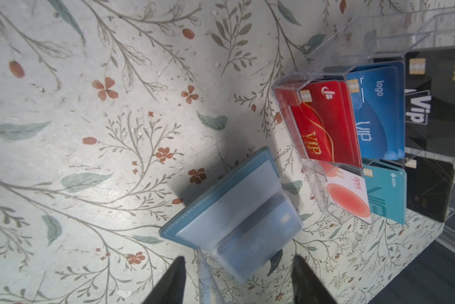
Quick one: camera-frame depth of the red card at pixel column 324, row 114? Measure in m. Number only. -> 0.169
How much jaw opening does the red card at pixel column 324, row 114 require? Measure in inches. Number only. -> 1.9
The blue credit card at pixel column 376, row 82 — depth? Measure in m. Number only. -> 0.143
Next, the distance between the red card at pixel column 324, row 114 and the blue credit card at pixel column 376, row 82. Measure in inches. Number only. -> 1.6
